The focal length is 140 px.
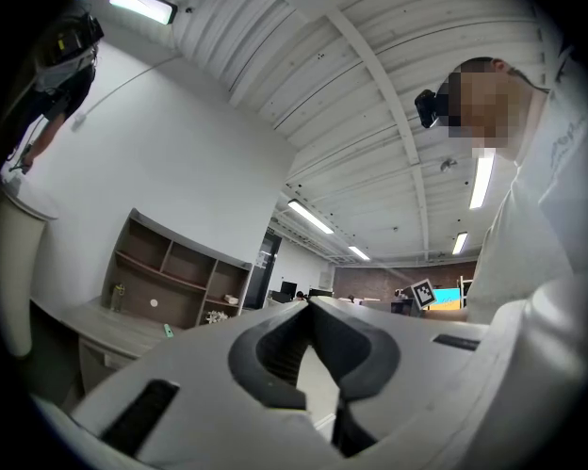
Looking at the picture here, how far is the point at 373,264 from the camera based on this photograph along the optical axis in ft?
14.830

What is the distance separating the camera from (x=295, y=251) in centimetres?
449.3

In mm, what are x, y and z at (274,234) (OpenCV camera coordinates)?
(-571, -28, 4179)

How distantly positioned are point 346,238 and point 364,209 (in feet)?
4.609

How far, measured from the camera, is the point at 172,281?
744 millimetres

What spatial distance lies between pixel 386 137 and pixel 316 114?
0.823 metres

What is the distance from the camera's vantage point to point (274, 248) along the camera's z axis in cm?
414.0

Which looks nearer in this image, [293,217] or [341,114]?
[341,114]

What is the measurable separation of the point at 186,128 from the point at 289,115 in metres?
1.053

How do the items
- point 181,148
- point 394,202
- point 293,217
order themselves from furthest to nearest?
point 293,217, point 394,202, point 181,148

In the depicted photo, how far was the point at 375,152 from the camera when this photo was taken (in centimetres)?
141.6

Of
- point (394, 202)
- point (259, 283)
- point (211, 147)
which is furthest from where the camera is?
point (259, 283)

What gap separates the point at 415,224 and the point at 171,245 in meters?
3.646

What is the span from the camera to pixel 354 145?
1435 millimetres

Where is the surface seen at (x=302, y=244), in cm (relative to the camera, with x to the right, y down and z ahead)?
(24.3, 28.6, 428.0)

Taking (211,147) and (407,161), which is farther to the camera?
(407,161)

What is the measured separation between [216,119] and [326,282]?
5.459 m

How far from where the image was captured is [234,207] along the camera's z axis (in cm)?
110.9

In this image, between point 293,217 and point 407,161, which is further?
point 293,217

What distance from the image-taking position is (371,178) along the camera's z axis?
1761mm

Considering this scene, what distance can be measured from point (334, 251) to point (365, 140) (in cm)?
348.2

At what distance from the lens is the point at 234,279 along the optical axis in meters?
1.047

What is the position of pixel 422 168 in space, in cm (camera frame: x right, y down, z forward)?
(164.9, -85.7, 132.9)
